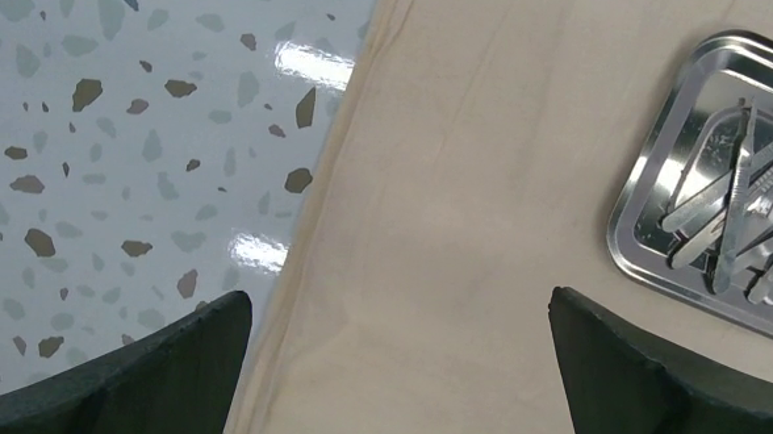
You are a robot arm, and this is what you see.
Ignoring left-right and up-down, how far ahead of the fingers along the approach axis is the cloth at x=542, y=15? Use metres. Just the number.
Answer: 0.212
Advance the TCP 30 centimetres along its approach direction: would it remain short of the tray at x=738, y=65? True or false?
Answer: False
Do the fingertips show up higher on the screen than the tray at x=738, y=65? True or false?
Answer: False
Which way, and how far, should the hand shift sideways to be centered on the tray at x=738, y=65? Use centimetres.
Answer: right: 19.8
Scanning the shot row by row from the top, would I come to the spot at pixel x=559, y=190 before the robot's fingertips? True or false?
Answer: True
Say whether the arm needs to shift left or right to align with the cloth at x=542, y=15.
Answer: right
